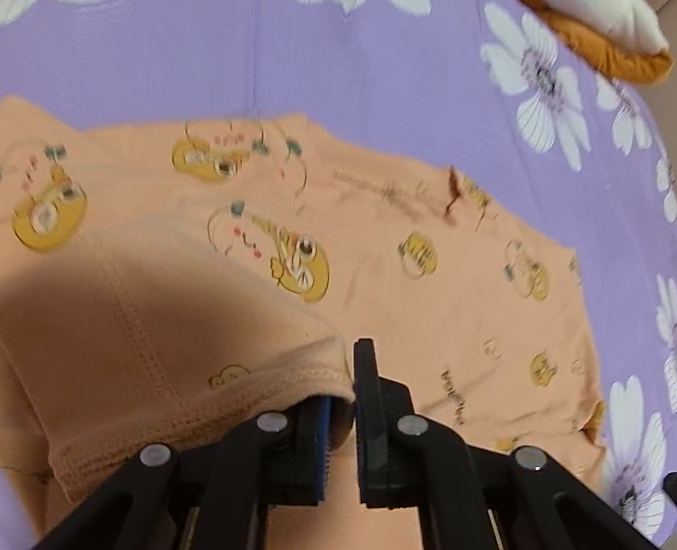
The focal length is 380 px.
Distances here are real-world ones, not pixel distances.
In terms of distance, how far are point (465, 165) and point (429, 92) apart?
0.239 feet

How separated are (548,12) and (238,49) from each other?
57.5cm

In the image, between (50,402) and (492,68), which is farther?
(492,68)

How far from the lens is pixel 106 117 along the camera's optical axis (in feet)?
0.503

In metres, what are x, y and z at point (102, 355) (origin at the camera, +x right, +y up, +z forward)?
(-0.071, -0.025, 0.097)

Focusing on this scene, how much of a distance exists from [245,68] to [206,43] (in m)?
0.034

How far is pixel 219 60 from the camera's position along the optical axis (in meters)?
0.200

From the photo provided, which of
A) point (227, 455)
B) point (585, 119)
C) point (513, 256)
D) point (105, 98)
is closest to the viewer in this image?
point (227, 455)

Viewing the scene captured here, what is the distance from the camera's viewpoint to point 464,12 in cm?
34.2

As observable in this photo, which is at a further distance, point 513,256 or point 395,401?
point 513,256

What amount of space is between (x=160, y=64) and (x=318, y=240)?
5.60 inches

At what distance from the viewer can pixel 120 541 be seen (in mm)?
42

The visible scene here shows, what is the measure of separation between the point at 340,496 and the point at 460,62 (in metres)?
0.371

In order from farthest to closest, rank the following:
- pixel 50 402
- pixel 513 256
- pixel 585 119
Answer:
pixel 585 119, pixel 513 256, pixel 50 402

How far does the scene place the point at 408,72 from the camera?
0.278 metres

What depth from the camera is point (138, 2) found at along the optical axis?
18.8cm

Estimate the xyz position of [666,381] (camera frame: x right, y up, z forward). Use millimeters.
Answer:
(411, -143, 331)

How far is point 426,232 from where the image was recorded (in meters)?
0.209

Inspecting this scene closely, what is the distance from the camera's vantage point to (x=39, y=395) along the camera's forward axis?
0.088 metres

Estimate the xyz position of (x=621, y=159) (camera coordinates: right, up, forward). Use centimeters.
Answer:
(48.0, 19.0, 49.2)

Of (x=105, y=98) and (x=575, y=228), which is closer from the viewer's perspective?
(x=105, y=98)

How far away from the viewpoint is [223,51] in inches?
8.06

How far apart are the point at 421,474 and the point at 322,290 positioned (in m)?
0.112
